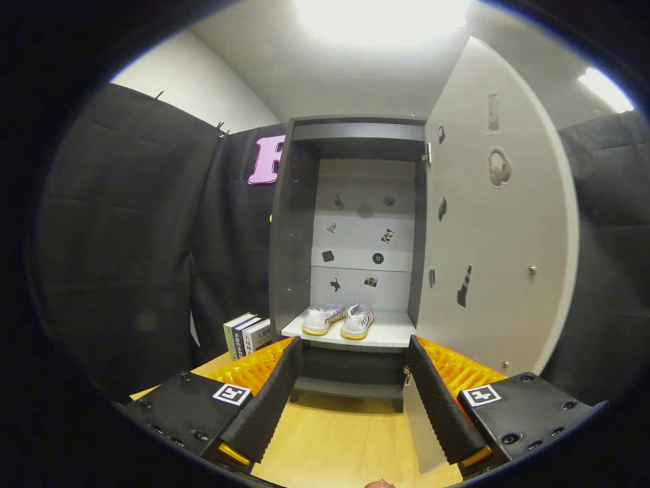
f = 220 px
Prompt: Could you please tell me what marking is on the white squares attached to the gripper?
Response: Each white square carries a black, blocky tag-like pattern.

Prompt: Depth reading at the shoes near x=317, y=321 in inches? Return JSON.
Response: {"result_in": 18.7}

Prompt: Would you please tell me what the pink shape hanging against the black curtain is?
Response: A pink letter, partly hidden.

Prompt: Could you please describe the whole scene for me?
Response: A dark-framed cabinet with its pale door swung open stands on a light wooden surface, with a pair of shoes on its shelf. Black curtains hang on either side, some books stand to the left, and a bright light shines from the ceiling. Two gripper fingers with orange and black parts reach in from the lower corners.

